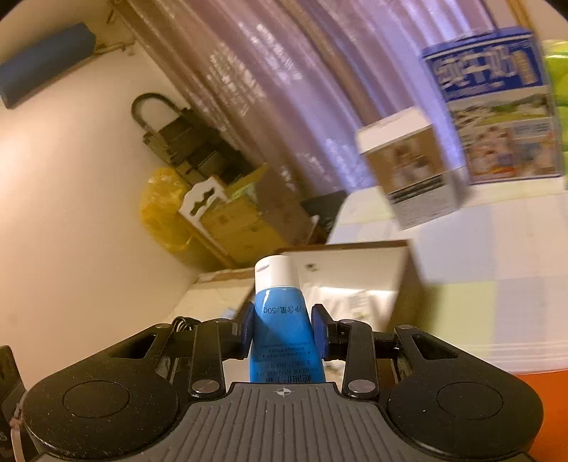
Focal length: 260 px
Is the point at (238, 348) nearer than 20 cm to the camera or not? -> yep
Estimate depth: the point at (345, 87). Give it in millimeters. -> roughly 1149 mm
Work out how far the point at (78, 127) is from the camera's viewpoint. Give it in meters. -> roughly 1.165 m
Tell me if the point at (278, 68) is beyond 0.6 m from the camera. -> yep
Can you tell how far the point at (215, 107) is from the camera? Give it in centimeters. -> roughly 163.4 cm
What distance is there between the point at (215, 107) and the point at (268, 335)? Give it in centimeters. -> roughly 187.3 cm
